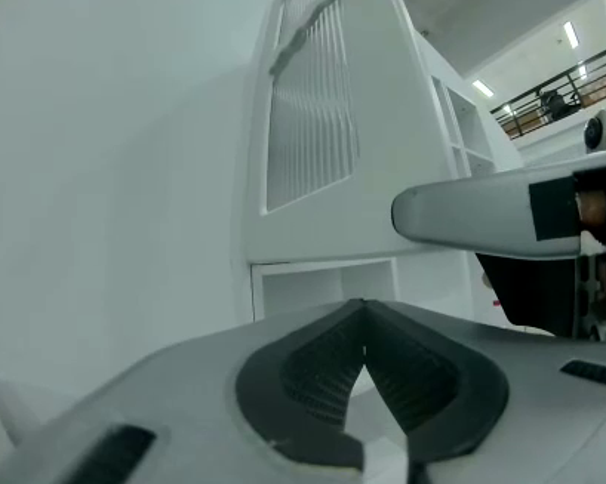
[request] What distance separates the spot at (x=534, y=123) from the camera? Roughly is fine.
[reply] 231 centimetres.
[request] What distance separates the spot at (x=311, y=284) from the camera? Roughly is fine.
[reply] 61 centimetres.
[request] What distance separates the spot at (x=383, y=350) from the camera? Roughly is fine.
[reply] 9 centimetres.
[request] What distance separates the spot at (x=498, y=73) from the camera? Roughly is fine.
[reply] 267 centimetres.
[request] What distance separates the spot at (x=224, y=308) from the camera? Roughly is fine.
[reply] 51 centimetres.
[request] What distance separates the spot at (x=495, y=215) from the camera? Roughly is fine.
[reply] 6 centimetres.
